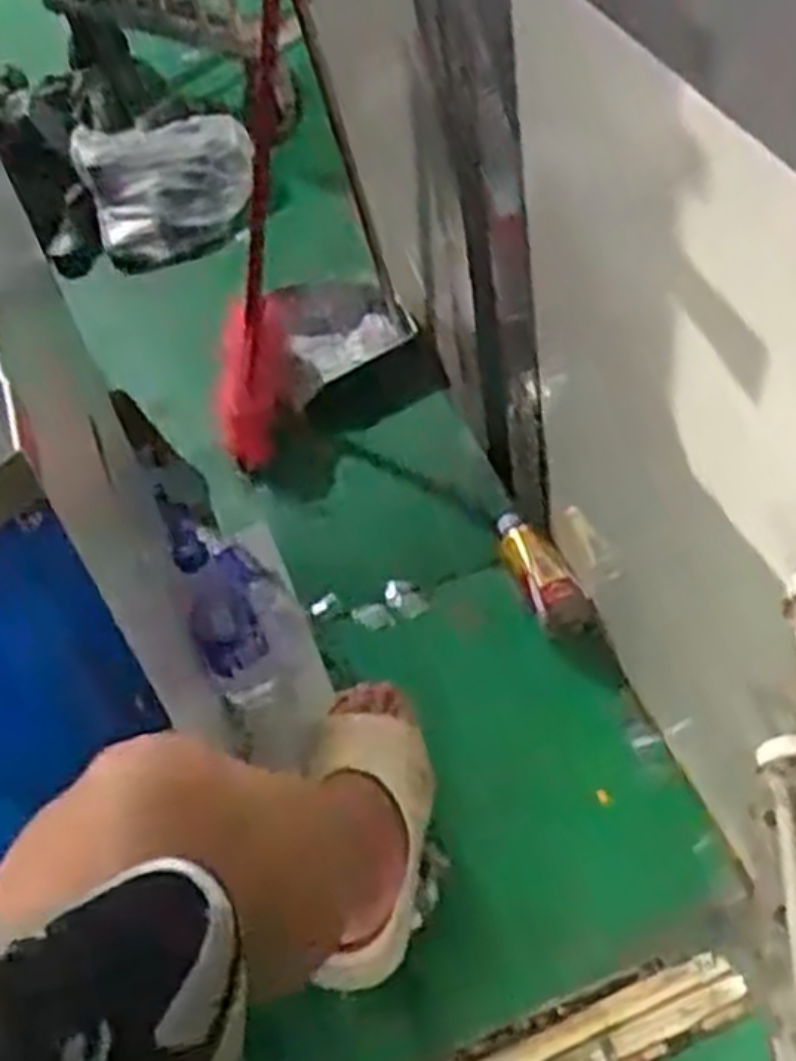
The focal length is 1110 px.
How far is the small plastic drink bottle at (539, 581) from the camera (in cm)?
139.9
